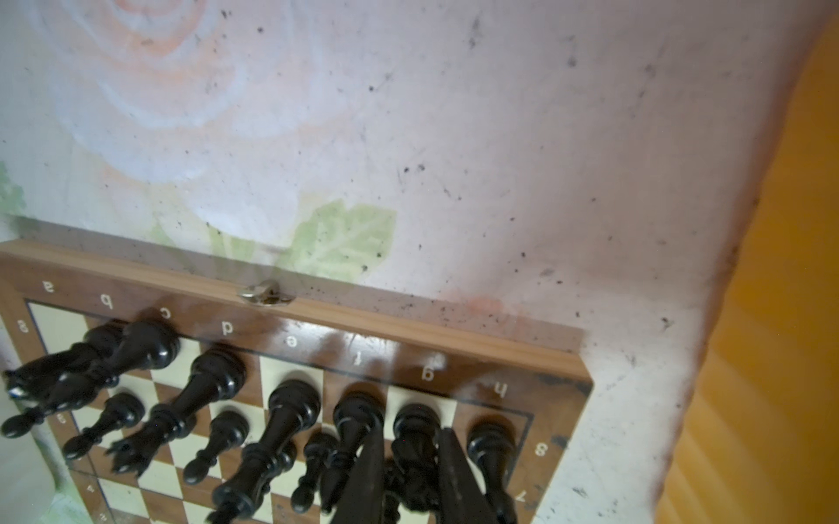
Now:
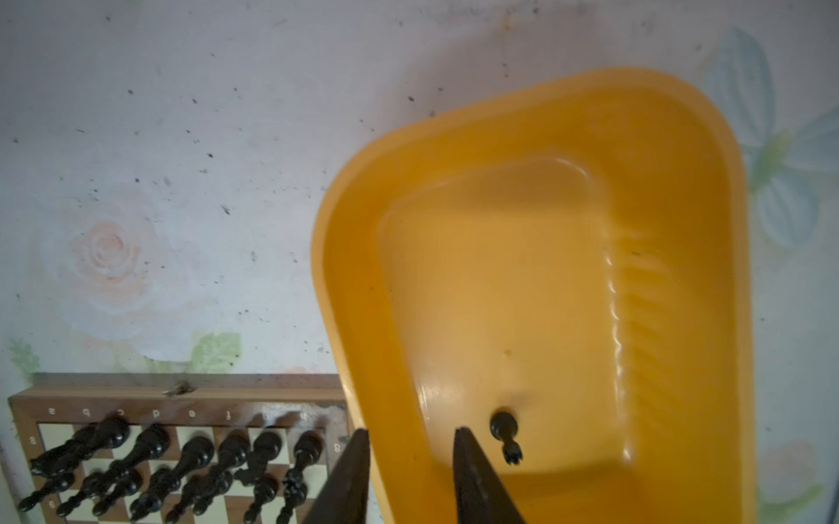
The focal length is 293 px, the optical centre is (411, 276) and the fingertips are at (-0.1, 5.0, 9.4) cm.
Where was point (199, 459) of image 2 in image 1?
[302, 418]
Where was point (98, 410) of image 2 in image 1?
[126, 301]
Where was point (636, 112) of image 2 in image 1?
out of view
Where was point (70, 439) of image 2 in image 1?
[80, 341]
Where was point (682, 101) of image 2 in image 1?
out of view
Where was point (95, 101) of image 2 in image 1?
out of view
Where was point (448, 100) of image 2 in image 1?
out of view
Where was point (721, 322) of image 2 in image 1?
out of view
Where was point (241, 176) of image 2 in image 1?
out of view
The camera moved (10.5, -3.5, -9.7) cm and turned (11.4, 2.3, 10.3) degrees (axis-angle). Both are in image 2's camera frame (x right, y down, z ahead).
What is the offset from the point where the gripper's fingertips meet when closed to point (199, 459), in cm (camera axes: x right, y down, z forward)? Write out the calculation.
Same point in image 1: (302, 418)
Lens distortion: small
Corrected for the turn = (302, 418) rotated by (-11.4, -2.3, -10.3) degrees = (309, 524)
Shift in x = 309 − 199 = 110 px
Pixels from centre = 309 − 411 = -102 px
Depth = (focal length × move right − pixels from centre × move ahead) / shift = (293 × 10.5 − (-102) × (-9.7)) / 110 = (3076.5 − 989.4) / 110 = 2087.1 / 110 = 19.0 cm
Right of the camera ≈ -13.7 cm
Down from the camera ≈ 11.0 cm
From the fingertips = (right, down, depth) − fingertips = (-13.7, 11.0, 19.0) − (-0.1, 5.0, 9.4) = (-13.6, 6.0, 9.6) cm
If I closed now, would that point be between the fingertips? no
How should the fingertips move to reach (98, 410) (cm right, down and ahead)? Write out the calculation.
Same point in image 1: (126, 301)
Lens distortion: small, but non-square pixels can throw off triangulation
Estimated depth ≈ 20.1 cm
Right of the camera ≈ -21.5 cm
Down from the camera ≈ 8.5 cm
From the fingertips = (right, down, depth) − fingertips = (-21.5, 8.5, 20.1) − (-0.1, 5.0, 9.4) = (-21.4, 3.5, 10.7) cm
If I closed now, would that point be between the fingertips? no
